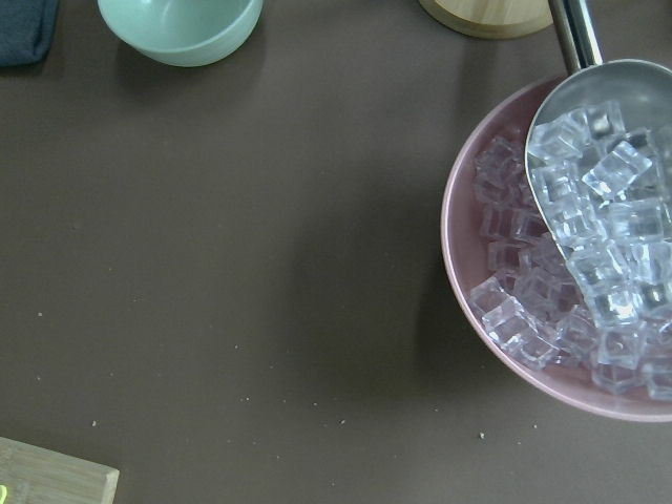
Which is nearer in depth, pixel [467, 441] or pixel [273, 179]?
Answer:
Pixel [467, 441]
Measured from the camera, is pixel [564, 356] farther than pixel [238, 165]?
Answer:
No
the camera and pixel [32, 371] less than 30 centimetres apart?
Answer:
No
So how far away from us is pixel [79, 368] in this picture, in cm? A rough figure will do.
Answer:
38 centimetres
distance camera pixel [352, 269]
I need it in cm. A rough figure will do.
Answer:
37 centimetres
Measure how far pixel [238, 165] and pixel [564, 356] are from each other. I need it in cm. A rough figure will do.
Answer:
28 centimetres
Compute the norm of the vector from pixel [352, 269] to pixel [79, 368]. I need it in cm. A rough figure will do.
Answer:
23 centimetres
